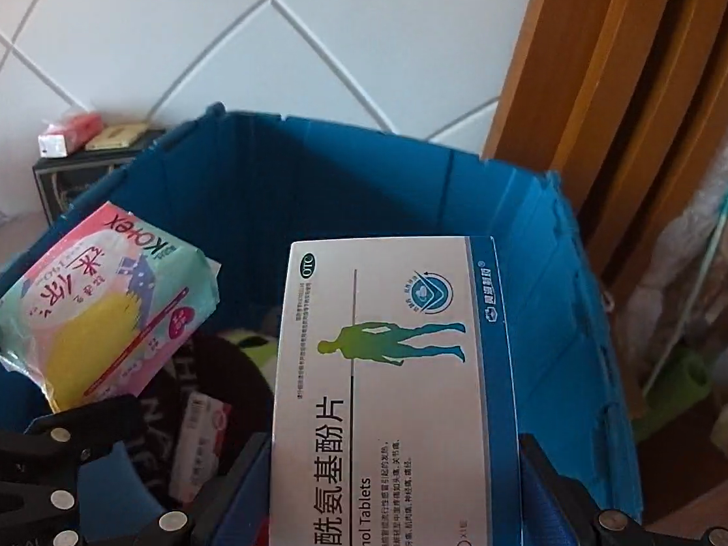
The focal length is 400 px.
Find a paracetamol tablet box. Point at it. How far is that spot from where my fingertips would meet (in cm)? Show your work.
Where the fingertips would meet: at (396, 443), depth: about 12.9 cm
Paracetamol tablet box: at (396, 436), depth: about 11.0 cm
Forward = object depth - fingertip depth = 11.0 - 12.9 = -1.9 cm
Right of the fingertips: about 0.0 cm
Down from the fingertips: about -0.7 cm
Total distance = sqrt(forward^2 + right^2 + down^2) = sqrt((-1.9)^2 + 0.0^2 + (-0.7)^2) = 2.0 cm
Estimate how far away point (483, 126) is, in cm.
70.6
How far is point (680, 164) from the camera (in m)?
0.617
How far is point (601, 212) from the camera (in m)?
0.717
